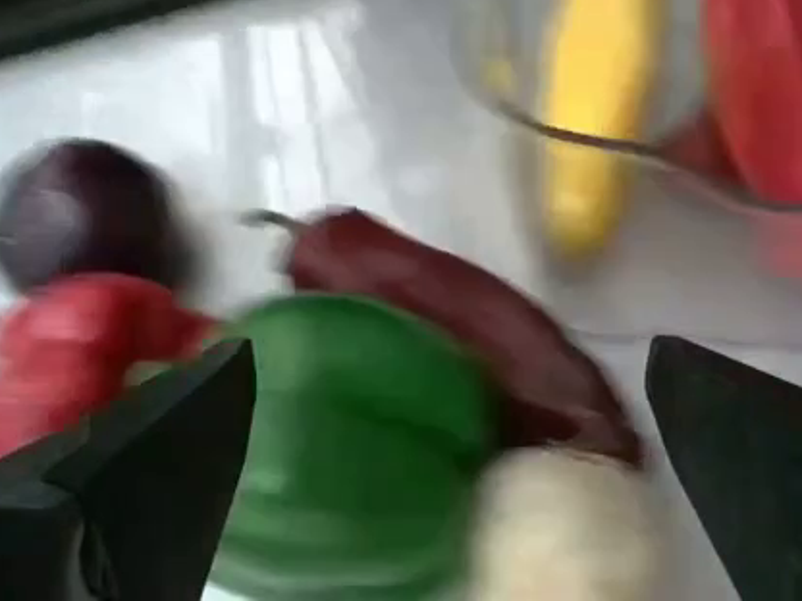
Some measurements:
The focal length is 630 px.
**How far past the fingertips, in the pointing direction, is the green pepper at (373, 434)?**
1.5 centimetres

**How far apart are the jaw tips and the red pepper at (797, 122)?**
13.6 centimetres

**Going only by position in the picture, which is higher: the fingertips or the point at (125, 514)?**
the fingertips

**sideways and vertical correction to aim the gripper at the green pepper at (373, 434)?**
1.4 centimetres to the left; 2.4 centimetres down

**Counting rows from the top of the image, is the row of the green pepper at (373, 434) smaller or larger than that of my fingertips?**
larger

